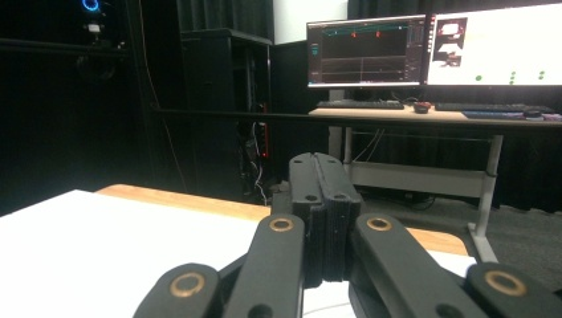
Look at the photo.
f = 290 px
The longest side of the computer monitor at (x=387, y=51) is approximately 619 mm.
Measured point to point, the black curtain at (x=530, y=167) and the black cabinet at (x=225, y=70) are 2051 mm apart.
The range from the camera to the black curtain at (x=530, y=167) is 1876 mm.
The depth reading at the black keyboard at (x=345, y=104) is 1574 mm.
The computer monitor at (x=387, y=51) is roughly 360 mm across.
